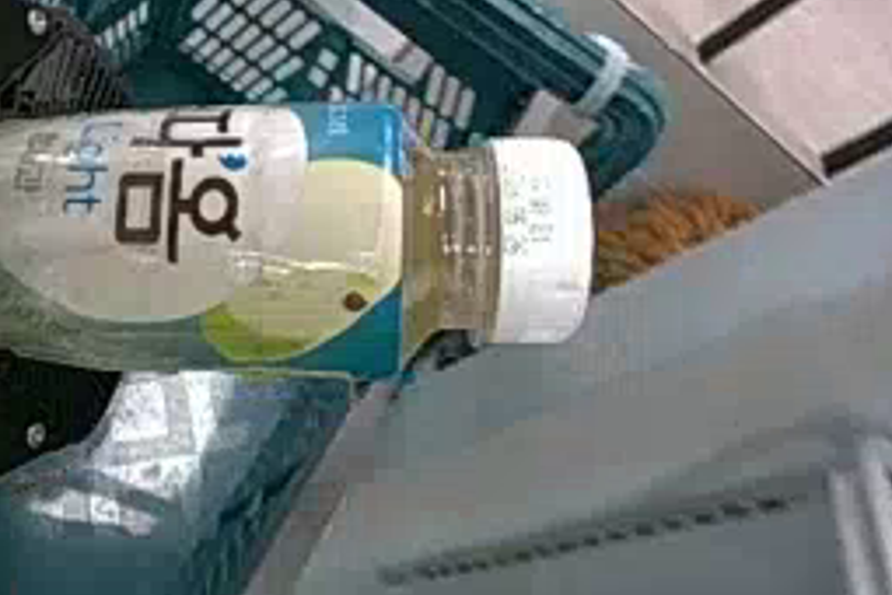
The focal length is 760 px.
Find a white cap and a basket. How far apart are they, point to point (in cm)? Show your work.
White cap: at (547, 239), depth ~ 13.6 cm
Basket: at (477, 33), depth ~ 16.9 cm
Gap across the image ~ 4.6 cm
Depth gap = 16.9 - 13.6 = 3.3 cm
Straight-line distance = sqrt(gap across the image**2 + depth gap**2) = sqrt(4.6**2 + 3.3**2) = 5.7 cm
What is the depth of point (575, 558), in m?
0.358
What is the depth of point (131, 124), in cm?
14.7
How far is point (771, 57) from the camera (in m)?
1.178
